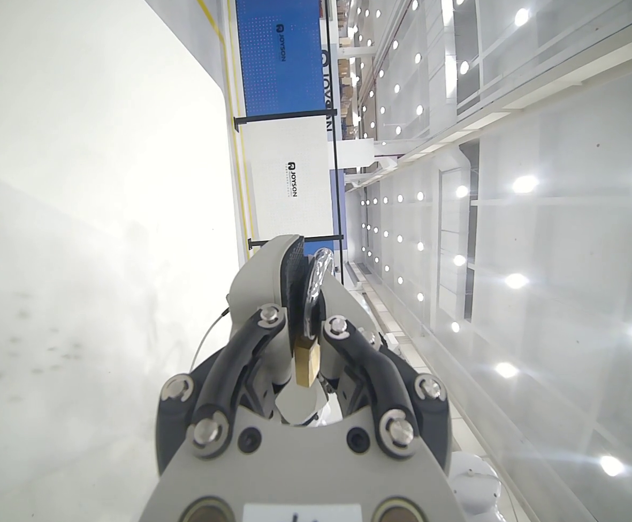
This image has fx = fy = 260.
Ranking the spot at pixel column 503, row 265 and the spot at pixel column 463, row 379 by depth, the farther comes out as the spot at pixel column 463, row 379.
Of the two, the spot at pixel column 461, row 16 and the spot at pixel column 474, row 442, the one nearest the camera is the spot at pixel column 461, row 16.
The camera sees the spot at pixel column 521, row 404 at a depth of 13.7 feet.
